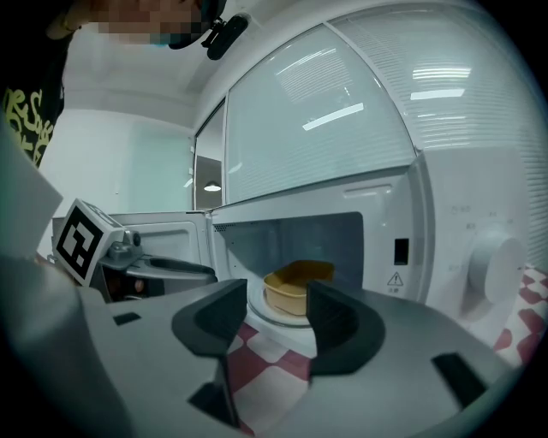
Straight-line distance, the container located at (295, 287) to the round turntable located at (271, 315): 98 millimetres.
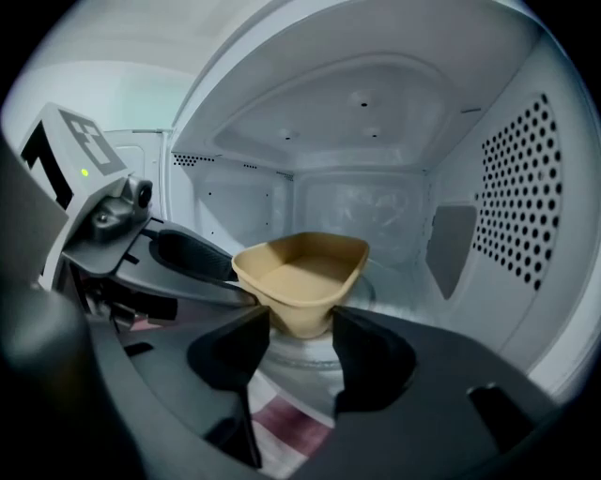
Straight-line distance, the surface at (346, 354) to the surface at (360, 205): 267 millimetres.
